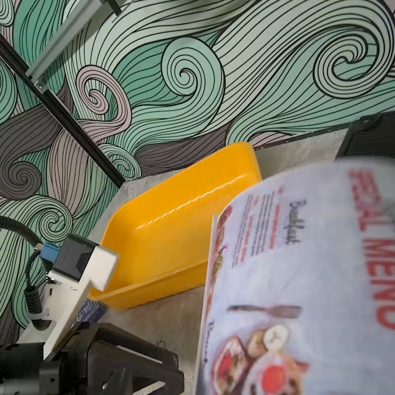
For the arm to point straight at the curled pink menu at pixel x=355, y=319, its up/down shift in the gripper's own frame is 0.042 m up.
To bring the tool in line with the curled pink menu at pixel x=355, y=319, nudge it right.
